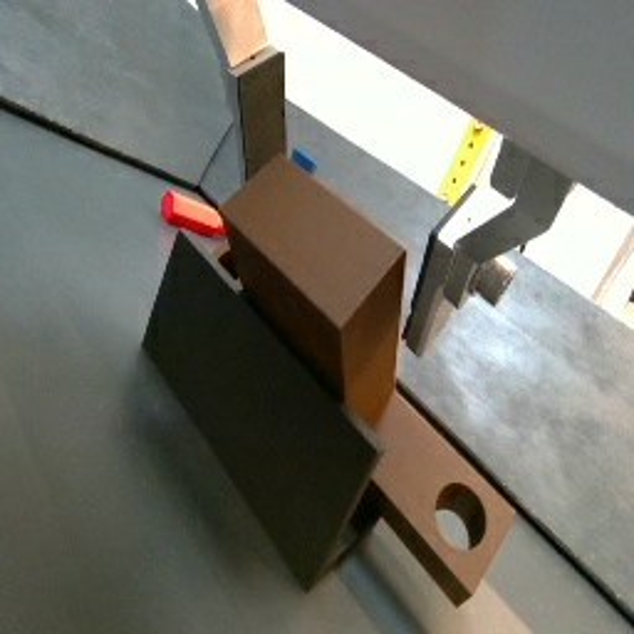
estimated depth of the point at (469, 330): 0.382 meters
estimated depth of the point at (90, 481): 0.122 meters
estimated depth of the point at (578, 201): 0.468 meters
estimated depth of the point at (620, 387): 0.343 meters
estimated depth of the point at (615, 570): 0.277 meters
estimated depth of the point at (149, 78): 0.458 meters
